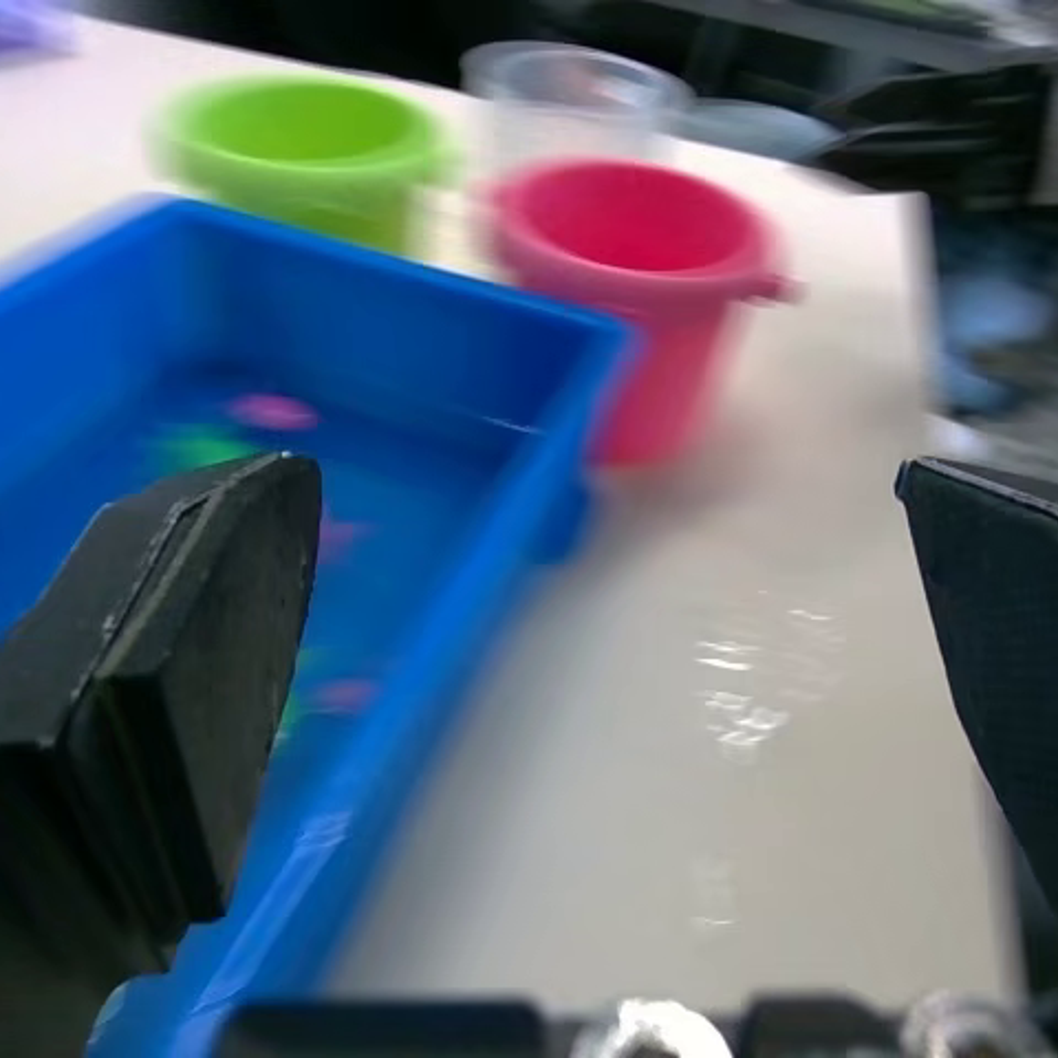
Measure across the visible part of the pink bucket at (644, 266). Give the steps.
Actual span ~ 11.8 cm
Endpoints: (592, 159), (711, 402)
Span in the image = sqrt((711 - 592)**2 + (402 - 159)**2) = 271 px
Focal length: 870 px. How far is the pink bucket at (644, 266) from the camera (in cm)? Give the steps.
Distance from the camera = focal length * actual span / span in the image = 870 * 11.8 / 271 = 37.9 cm
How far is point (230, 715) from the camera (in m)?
0.069
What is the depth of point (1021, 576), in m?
0.076
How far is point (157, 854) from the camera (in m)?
0.064
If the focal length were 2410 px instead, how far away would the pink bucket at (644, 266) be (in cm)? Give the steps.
Distance from the camera = focal length * actual span / span in the image = 2410 * 11.8 / 271 = 104.9 cm
